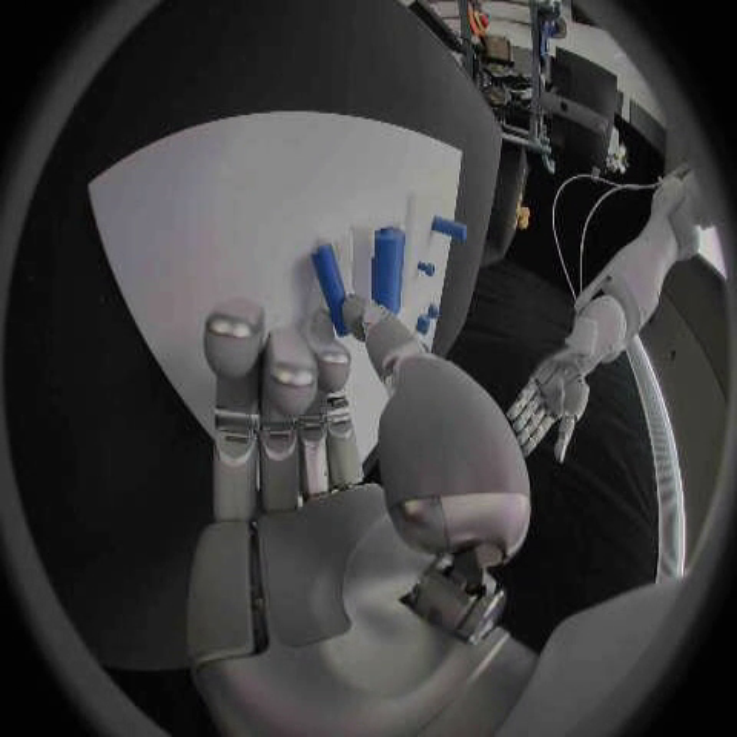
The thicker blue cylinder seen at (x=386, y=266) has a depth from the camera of 15 centimeters.
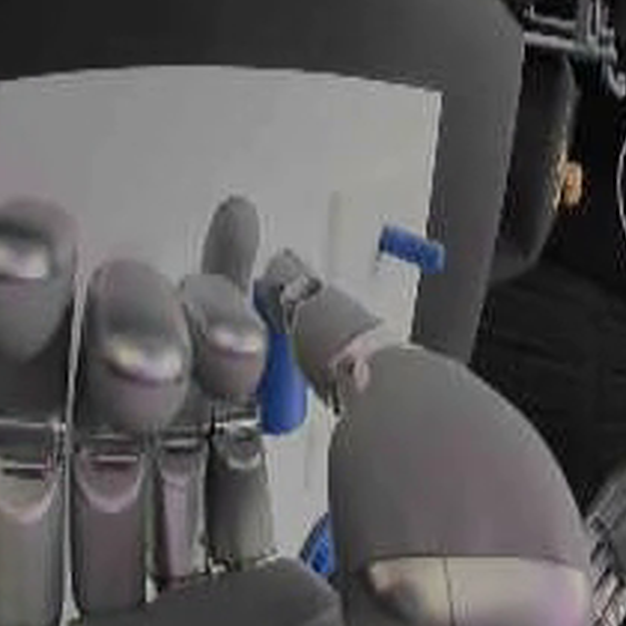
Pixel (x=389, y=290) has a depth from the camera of 31 centimeters.
